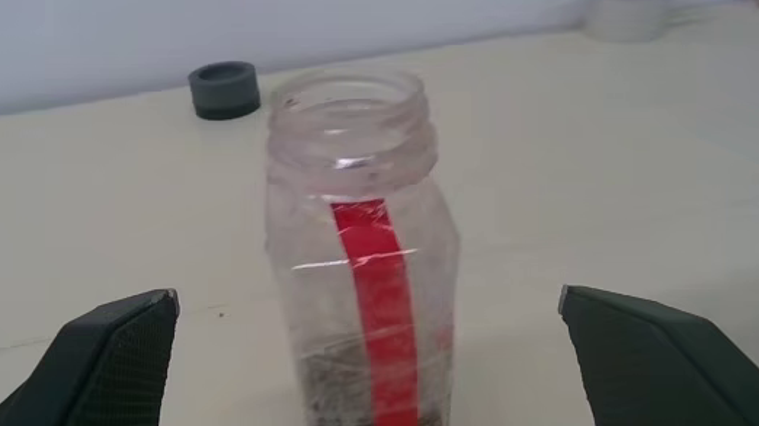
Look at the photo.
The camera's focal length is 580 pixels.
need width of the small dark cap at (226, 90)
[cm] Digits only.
6.0
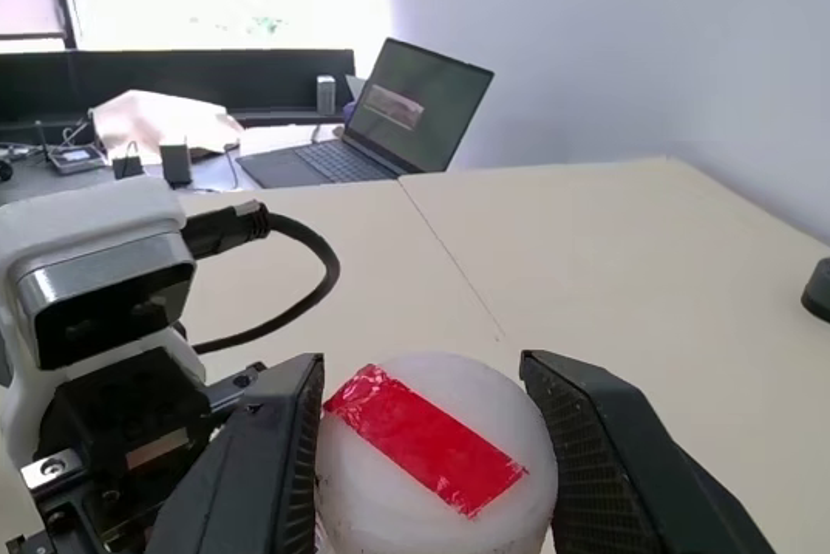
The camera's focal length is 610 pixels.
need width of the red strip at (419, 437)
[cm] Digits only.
1.0
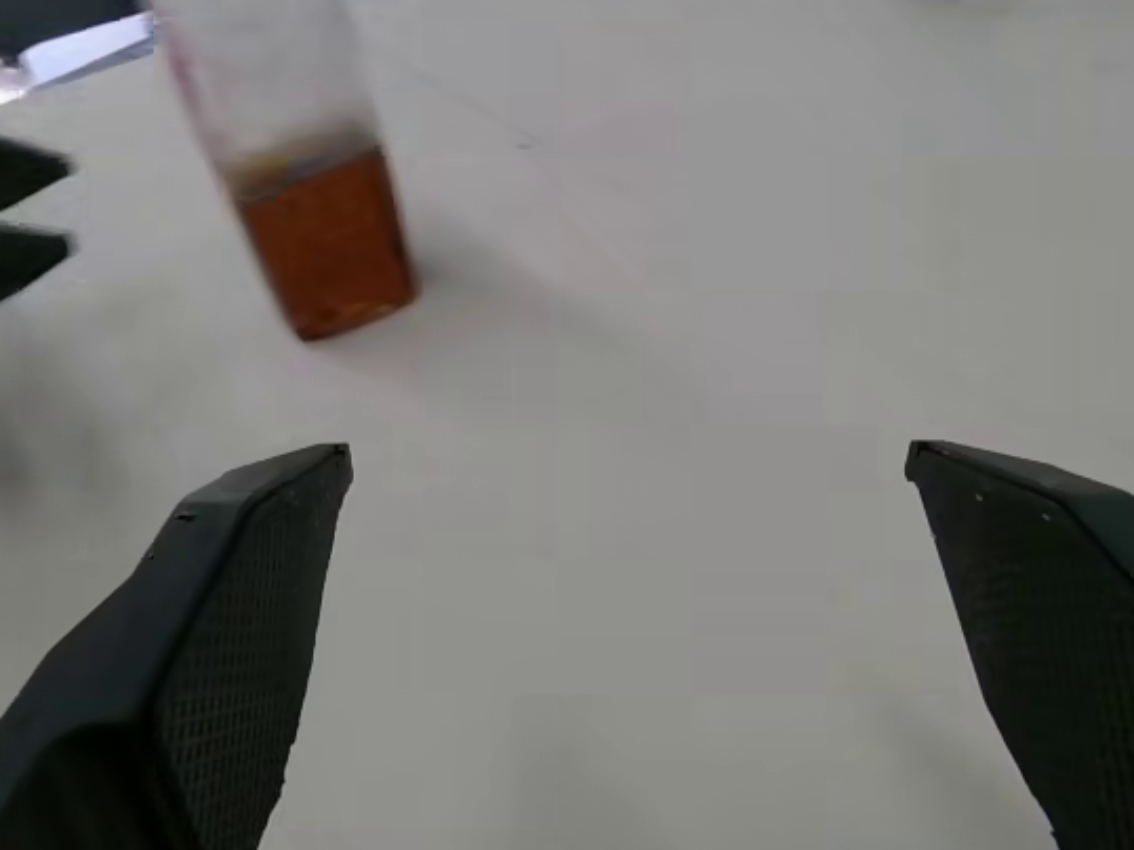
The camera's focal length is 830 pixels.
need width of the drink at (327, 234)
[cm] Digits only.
5.0
